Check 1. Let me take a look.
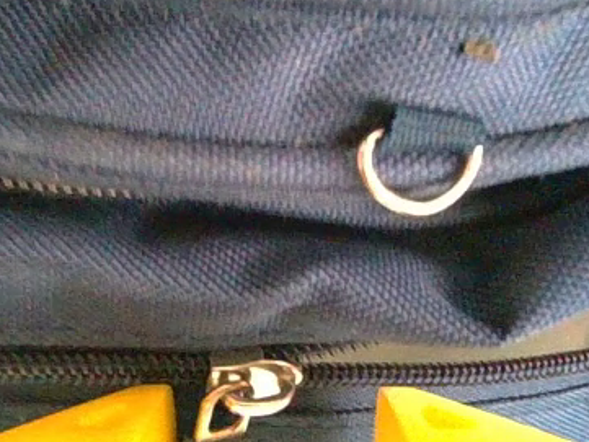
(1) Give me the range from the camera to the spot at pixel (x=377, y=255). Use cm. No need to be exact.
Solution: Approximately 9 centimeters.
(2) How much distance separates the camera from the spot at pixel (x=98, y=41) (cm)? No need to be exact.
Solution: Approximately 7 centimeters.
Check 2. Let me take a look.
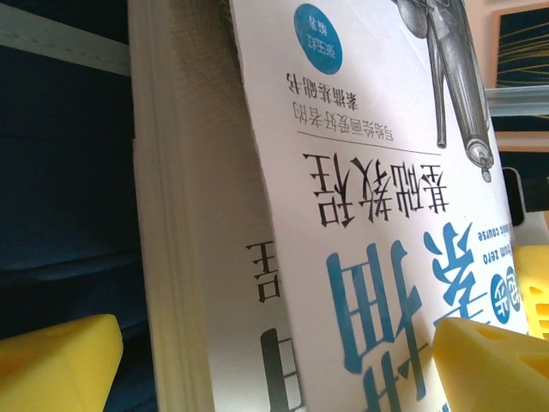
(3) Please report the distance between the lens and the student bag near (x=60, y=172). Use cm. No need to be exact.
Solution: Approximately 10 centimeters.
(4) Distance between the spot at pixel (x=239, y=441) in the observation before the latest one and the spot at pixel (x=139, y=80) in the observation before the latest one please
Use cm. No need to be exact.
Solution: Approximately 6 centimeters.
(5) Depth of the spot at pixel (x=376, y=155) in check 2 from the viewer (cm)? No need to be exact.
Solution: Approximately 10 centimeters.
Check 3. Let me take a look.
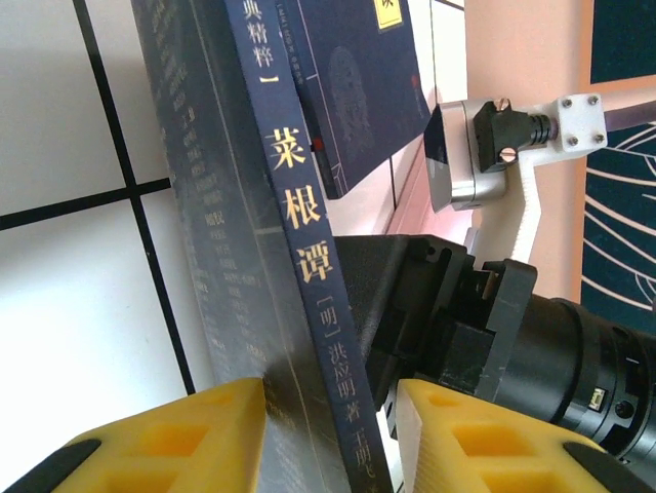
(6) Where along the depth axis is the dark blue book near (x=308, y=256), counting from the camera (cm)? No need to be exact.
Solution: Approximately 6 centimeters.
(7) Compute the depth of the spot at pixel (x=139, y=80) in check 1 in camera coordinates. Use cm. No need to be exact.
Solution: Approximately 7 centimeters.
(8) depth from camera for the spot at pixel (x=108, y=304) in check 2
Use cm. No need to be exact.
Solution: Approximately 11 centimeters.
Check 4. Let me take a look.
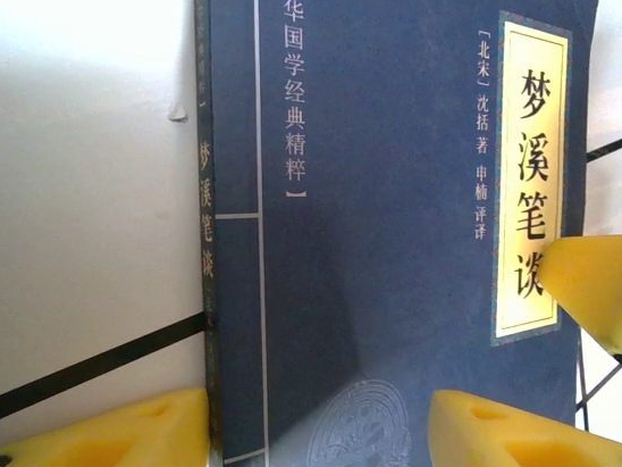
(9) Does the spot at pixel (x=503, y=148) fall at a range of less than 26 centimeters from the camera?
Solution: Yes.
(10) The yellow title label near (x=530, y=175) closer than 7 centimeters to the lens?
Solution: No.
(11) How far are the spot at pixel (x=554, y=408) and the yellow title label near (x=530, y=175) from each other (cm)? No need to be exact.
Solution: Approximately 8 centimeters.
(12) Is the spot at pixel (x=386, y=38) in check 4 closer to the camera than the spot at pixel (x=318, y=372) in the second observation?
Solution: No.
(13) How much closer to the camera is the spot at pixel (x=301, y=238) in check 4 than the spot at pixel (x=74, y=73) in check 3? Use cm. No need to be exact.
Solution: 3 centimeters.
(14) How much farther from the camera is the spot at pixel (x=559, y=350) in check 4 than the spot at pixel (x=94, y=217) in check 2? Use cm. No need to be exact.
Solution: 5 centimeters.
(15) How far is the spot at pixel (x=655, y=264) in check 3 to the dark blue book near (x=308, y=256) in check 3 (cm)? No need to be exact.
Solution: Approximately 52 centimeters.
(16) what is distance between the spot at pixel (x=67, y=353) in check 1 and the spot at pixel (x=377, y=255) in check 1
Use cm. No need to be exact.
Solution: Approximately 5 centimeters.
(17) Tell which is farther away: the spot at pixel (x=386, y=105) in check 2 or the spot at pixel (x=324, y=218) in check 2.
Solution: The spot at pixel (x=386, y=105) in check 2.
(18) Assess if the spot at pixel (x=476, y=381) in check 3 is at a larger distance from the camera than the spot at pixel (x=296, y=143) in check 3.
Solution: Yes.
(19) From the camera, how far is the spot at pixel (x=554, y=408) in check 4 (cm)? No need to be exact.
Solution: Approximately 15 centimeters.
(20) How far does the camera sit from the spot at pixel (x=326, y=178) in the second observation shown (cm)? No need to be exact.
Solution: Approximately 8 centimeters.
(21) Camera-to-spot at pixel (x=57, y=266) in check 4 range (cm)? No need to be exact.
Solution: Approximately 8 centimeters.
